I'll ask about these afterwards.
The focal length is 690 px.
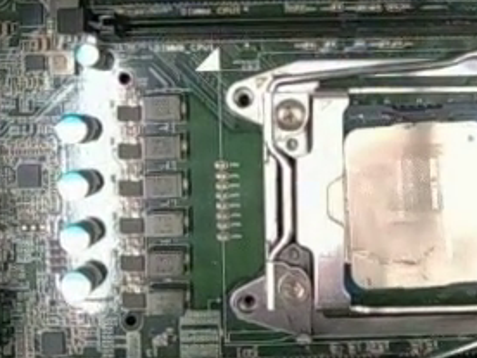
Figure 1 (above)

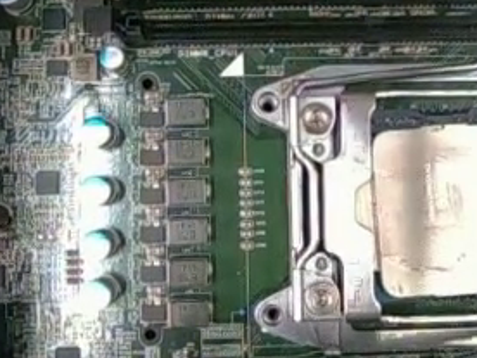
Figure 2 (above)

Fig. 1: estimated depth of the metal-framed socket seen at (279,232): 19 cm.
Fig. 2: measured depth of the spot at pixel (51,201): 19 cm.
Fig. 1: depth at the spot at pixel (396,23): 18 cm.
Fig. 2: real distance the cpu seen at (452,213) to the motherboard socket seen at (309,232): 4 cm.
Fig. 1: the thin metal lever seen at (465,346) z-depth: 19 cm.
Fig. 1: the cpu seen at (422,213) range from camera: 18 cm.
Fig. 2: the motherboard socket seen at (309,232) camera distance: 18 cm.
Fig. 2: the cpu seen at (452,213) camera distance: 18 cm.
